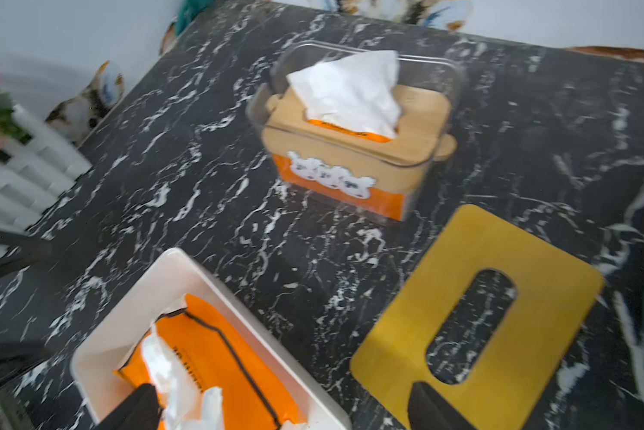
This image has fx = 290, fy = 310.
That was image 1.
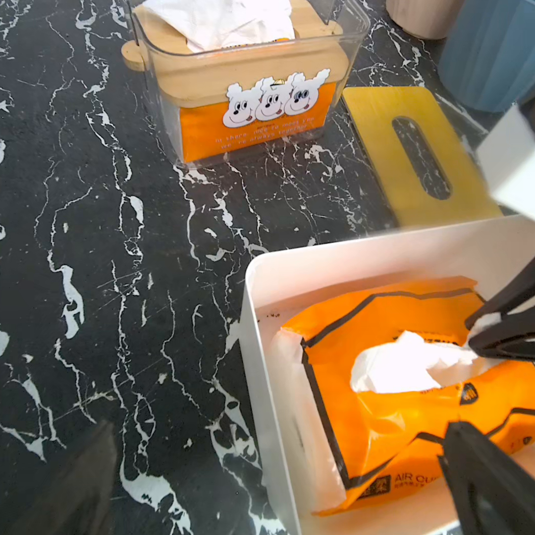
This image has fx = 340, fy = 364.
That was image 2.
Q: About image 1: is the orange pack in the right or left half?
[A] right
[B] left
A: B
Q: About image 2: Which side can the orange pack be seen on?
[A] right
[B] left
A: A
